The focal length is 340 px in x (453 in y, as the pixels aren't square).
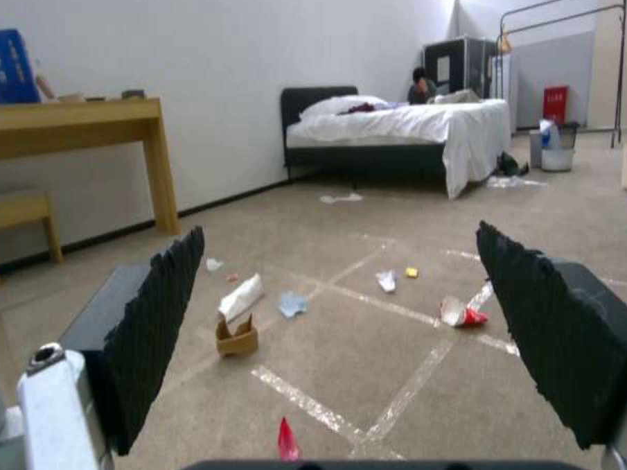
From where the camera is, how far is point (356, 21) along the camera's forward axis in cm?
459.8

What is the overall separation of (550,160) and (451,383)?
286.9 cm

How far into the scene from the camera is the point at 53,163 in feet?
7.767

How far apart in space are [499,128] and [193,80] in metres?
2.877

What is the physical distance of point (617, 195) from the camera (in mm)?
2236

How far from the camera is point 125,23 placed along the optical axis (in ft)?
8.586

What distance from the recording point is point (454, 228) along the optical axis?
200.9 centimetres

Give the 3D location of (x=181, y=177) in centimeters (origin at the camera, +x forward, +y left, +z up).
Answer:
(300.1, 117.2, 38.4)

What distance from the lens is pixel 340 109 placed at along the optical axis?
371.5 centimetres

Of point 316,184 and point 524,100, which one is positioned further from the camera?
point 524,100

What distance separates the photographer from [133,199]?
2754 mm

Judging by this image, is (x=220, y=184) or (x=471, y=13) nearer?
(x=220, y=184)

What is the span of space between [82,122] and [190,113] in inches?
38.67

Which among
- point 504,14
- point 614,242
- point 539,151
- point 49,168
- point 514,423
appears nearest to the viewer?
point 514,423

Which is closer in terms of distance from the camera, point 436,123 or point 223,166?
point 436,123

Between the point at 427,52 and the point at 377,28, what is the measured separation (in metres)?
1.386

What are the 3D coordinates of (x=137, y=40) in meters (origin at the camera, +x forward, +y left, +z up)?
(2.684, 1.402, 1.163)

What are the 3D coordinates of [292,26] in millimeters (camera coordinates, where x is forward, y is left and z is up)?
(3813, 234, 1769)

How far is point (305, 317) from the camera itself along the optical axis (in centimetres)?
131.6

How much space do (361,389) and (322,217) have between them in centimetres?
167.6

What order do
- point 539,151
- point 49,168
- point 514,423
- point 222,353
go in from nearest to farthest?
point 514,423 → point 222,353 → point 49,168 → point 539,151

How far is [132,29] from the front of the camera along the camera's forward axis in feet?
8.708

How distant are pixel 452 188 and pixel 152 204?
2448 millimetres
